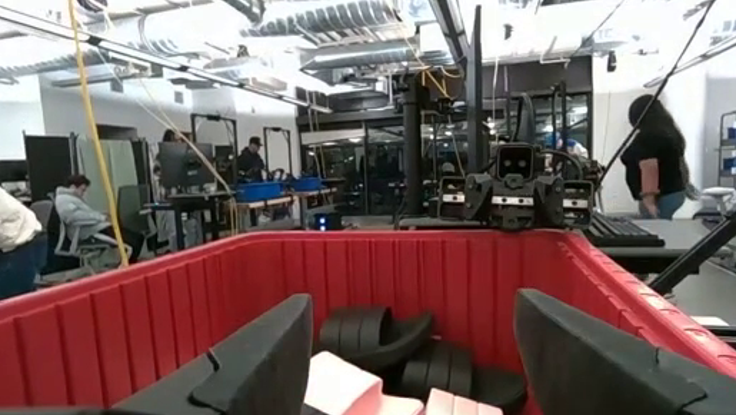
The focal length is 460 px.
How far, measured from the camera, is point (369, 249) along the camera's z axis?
0.610 metres

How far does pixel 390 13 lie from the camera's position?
14.439 feet

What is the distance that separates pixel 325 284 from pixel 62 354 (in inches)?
13.04

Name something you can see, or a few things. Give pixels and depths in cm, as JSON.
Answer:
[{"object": "seated person", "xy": [79, 213], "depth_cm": 444.0}]

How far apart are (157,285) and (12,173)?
5.780 metres

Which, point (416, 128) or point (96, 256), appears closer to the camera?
point (416, 128)

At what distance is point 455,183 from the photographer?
0.604m

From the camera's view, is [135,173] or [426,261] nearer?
[426,261]

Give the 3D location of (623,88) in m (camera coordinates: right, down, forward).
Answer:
(3.099, -1.442, 5.633)

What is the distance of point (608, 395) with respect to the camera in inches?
2.72

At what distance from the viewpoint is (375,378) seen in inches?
17.45

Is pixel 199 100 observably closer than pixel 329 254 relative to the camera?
No

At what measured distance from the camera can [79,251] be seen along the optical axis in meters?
4.496

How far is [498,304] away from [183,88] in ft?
19.336

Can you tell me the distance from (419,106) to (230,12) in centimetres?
399.1

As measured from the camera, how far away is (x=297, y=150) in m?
6.085

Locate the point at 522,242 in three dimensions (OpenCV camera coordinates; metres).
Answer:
(0.188, 0.043, 0.563)

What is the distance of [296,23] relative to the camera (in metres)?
4.591
